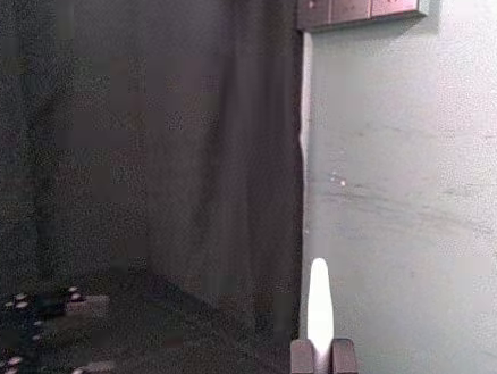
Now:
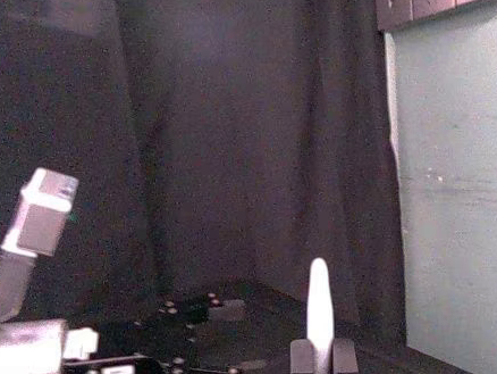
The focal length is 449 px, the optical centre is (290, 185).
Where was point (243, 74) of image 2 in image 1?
[153, 55]
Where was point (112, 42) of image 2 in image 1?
[4, 0]
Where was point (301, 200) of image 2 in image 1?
[204, 192]
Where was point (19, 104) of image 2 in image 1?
out of view
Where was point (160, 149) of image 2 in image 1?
[53, 124]
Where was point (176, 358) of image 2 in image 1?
[12, 358]
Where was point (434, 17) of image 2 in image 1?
[350, 24]
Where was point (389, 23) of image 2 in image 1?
[308, 23]
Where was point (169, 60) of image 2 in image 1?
[71, 30]
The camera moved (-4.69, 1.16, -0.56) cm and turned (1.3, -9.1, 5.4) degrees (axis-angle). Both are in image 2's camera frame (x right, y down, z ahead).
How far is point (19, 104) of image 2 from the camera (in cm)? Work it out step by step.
Same point in image 1: out of view, so can't triangulate
Estimated depth: about 67.5 cm
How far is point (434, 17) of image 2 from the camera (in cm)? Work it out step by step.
Same point in image 1: (350, 24)
Lens distortion: small
Without the rotation = (350, 24) rotated by (-1.3, 9.1, -5.4) degrees = (408, 22)
Disparity in x = 408 - 434 = -26 px
Pixels from centre = 408 - 290 = 118 px
Depth = (focal length * move right - pixels from centre * move ahead) / disparity = (449 * (-4.69) - 118 * (-0.56)) / (-26) = (-2105.81 - (-66.08)) / (-26) = -2039.73 / (-26) = 78.5 cm
